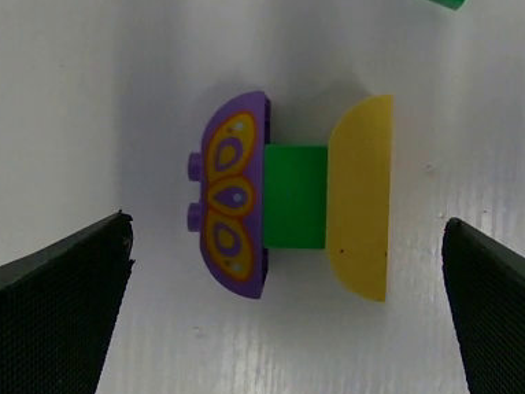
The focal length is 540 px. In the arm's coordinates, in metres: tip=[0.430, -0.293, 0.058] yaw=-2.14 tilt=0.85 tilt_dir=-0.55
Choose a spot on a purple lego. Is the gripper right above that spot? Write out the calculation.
Purple lego: at (224, 216)
Spot straight below the gripper: (288, 220)
Offset right in the picture ≈ -0.019 m
Offset up in the picture ≈ 0.001 m
Picture right, in the arm's axes = (cos(yaw), sin(yaw)) = (cos(-2.14), sin(-2.14)) = (-0.539, -0.842)
Picture up, in the arm's axes = (-sin(yaw), cos(yaw)) = (0.842, -0.539)
Move = offset right × picture right + offset up × picture up = -0.019 × (-0.539, -0.842) + 0.001 × (0.842, -0.539) = (0.011, 0.015) m
Goal = tip + move = (0.430, -0.293) + (0.011, 0.015) = (0.441, -0.278) m
Distance to move = √(0.011² + 0.015²) = 0.019 m
Lined up (within 0.02 m)? 0.019 < 0.02, so yes
